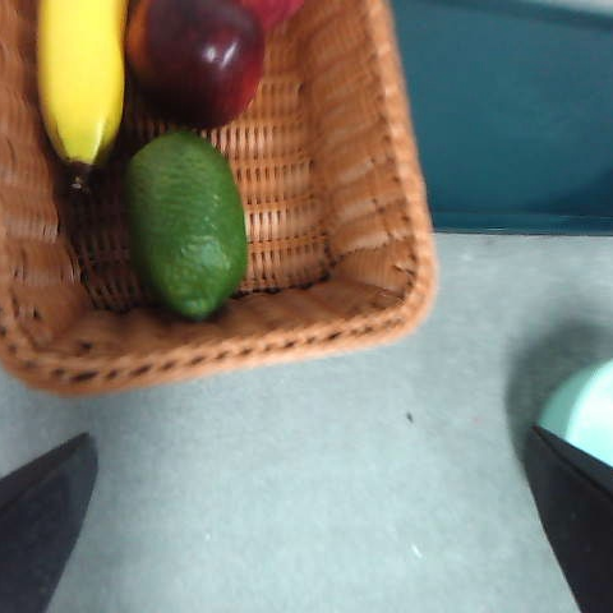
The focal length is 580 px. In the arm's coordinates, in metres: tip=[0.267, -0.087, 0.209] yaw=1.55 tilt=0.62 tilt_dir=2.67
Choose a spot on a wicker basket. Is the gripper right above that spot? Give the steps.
Wicker basket: pixel (396, 244)
Where the gripper would land: (208, 432)
Gap right in the image ≈ 0.082 m
Gap up in the image ≈ 0.091 m
Image right, in the arm's axes = (cos(yaw), sin(yaw)) = (cos(1.55), sin(1.55)) = (0.021, 1.000)
Image up, in the arm's axes = (-sin(yaw), cos(yaw)) = (-1.000, 0.021)
Move = gap right * image right + gap up * image up = 0.082 * (0.021, 1.000) + 0.091 * (-1.000, 0.021) = (-0.089, 0.084) m
Target = tip + move = (0.267, -0.087) + (-0.089, 0.084) = (0.178, -0.003) m
Length of the move = sqrt((-0.089)^2 + 0.084^2) = 0.122 m
Lined up (within 0.02 m)? 0.122 >= 0.02, so no
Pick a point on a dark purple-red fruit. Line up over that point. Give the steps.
Dark purple-red fruit: pixel (196, 58)
Where the gripper would land: (208, 432)
Gap right in the image ≈ -0.019 m
Gap up in the image ≈ 0.162 m
Image right, in the arm's axes = (cos(yaw), sin(yaw)) = (cos(1.55), sin(1.55)) = (0.021, 1.000)
Image up, in the arm's axes = (-sin(yaw), cos(yaw)) = (-1.000, 0.021)
Move = gap right * image right + gap up * image up = -0.019 * (0.021, 1.000) + 0.162 * (-1.000, 0.021) = (-0.162, -0.016) m
Target = tip + move = (0.267, -0.087) + (-0.162, -0.016) = (0.105, -0.103) m
Length of the move = sqrt((-0.162)^2 + (-0.016)^2) = 0.163 m
Lined up already (within 0.02 m)? 0.163 >= 0.02, so no
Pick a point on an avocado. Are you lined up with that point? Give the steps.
Avocado: pixel (187, 224)
Where the gripper would land: (208, 432)
Gap right in the image ≈ -0.020 m
Gap up in the image ≈ 0.089 m
Image right, in the arm's axes = (cos(yaw), sin(yaw)) = (cos(1.55), sin(1.55)) = (0.021, 1.000)
Image up, in the arm's axes = (-sin(yaw), cos(yaw)) = (-1.000, 0.021)
Move = gap right * image right + gap up * image up = -0.020 * (0.021, 1.000) + 0.089 * (-1.000, 0.021) = (-0.089, -0.018) m
Target = tip + move = (0.267, -0.087) + (-0.089, -0.018) = (0.178, -0.105) m
Length of the move = sqrt((-0.089)^2 + (-0.018)^2) = 0.091 m
Lined up (within 0.02 m)? 0.091 >= 0.02, so no
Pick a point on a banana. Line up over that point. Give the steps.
Banana: pixel (82, 70)
Where the gripper would land: (208, 432)
Gap right in the image ≈ -0.067 m
Gap up in the image ≈ 0.159 m
Image right, in the arm's axes = (cos(yaw), sin(yaw)) = (cos(1.55), sin(1.55)) = (0.021, 1.000)
Image up, in the arm's axes = (-sin(yaw), cos(yaw)) = (-1.000, 0.021)
Move = gap right * image right + gap up * image up = -0.067 * (0.021, 1.000) + 0.159 * (-1.000, 0.021) = (-0.160, -0.064) m
Target = tip + move = (0.267, -0.087) + (-0.160, -0.064) = (0.107, -0.151) m
Length of the move = sqrt((-0.160)^2 + (-0.064)^2) = 0.172 m
Lined up already (within 0.02 m)? 0.172 >= 0.02, so no
